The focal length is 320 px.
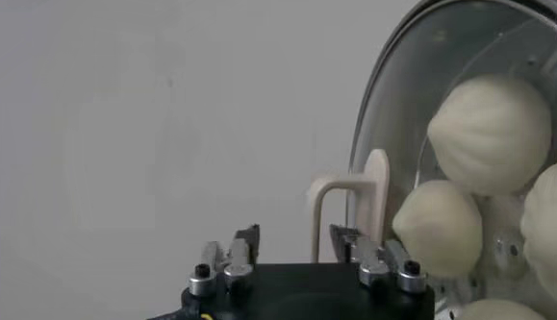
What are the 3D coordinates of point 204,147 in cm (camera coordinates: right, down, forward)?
(-11.3, -1.9, 48.4)

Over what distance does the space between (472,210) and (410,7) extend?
0.362 metres

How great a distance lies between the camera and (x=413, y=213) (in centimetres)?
25.0

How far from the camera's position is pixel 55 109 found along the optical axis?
0.477 m

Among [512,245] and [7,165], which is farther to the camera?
[7,165]

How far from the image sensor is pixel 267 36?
47.2cm

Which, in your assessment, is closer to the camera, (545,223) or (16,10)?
(545,223)

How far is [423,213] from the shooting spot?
242 mm

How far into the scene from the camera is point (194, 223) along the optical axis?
49.2cm

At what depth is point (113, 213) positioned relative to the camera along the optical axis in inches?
19.22

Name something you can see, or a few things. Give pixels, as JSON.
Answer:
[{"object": "clear glass cover", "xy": [403, 114]}]

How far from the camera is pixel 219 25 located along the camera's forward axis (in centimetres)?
46.9

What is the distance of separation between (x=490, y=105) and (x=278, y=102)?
33.3cm

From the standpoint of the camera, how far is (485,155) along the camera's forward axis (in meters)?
0.181

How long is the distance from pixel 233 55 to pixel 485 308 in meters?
0.425

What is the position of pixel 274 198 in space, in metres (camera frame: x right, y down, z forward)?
(-0.006, 0.060, 0.492)

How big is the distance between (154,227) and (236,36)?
1.039 feet

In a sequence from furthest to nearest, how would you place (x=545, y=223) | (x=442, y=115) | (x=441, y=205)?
(x=441, y=205)
(x=442, y=115)
(x=545, y=223)
